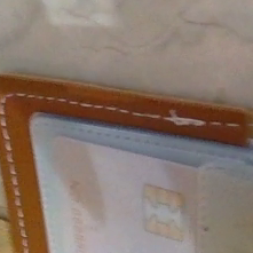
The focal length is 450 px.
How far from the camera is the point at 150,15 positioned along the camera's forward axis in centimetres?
8.1

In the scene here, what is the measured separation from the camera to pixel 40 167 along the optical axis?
0.101 metres

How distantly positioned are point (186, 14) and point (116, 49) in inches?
0.62

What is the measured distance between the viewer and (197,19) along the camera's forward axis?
77 mm

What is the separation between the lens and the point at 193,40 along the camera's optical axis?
0.079 metres

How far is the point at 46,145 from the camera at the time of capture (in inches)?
3.84

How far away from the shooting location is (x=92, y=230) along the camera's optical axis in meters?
0.099

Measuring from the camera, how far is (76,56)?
92 millimetres

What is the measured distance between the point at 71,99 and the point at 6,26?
0.021 m

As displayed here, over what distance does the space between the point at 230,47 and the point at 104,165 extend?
0.034 metres

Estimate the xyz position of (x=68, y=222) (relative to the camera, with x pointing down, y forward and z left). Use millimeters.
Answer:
(22, 103, 13)

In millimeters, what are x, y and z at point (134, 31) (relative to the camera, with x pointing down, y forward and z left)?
(-17, 84, -2)

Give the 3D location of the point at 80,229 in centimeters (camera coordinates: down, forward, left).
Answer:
(2.3, 10.1, 1.0)

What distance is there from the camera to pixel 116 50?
87 millimetres

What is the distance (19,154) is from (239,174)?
0.052 m

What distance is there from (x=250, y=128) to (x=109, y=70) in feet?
0.098

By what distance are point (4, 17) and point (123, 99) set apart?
0.103 ft

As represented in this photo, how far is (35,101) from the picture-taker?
97 mm

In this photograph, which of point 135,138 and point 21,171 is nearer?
point 135,138
